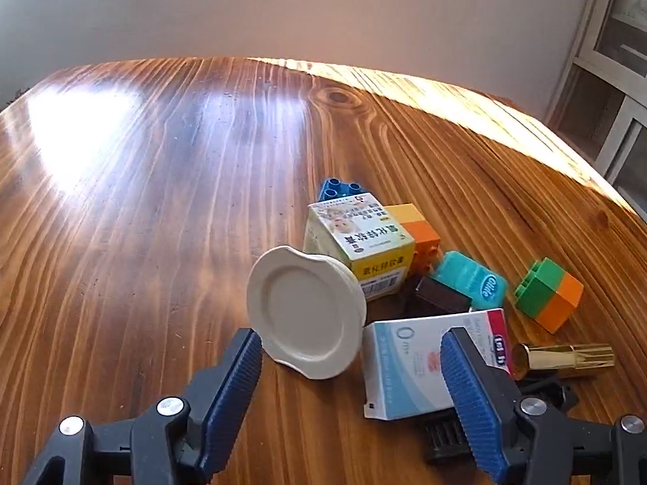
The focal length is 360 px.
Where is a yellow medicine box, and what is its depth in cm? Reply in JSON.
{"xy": [363, 245], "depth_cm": 19.1}
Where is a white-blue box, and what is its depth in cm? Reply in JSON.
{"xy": [416, 372], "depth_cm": 15.5}
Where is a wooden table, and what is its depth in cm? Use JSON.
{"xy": [119, 213], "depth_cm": 23.6}
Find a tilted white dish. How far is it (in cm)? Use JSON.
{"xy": [303, 313], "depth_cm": 16.9}
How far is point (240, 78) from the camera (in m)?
0.486
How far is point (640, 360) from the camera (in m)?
0.217
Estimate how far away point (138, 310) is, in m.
0.182
